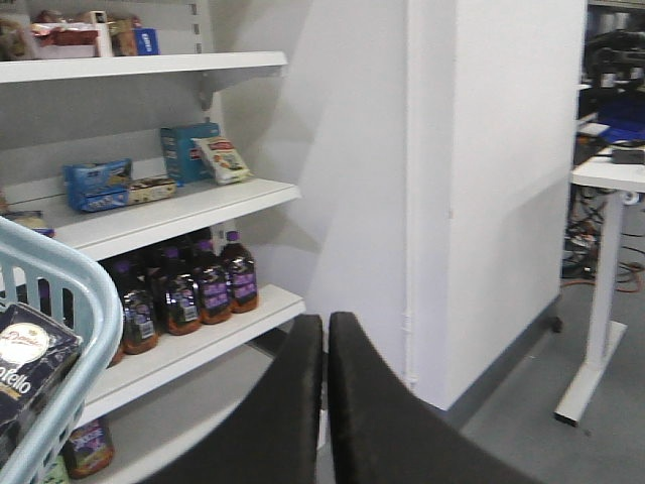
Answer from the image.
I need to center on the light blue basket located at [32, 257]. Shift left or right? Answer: left
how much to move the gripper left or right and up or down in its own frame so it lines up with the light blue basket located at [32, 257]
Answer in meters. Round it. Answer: left by 0.18; down by 0.06
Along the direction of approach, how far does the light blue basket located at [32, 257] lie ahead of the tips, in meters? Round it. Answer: 0.19
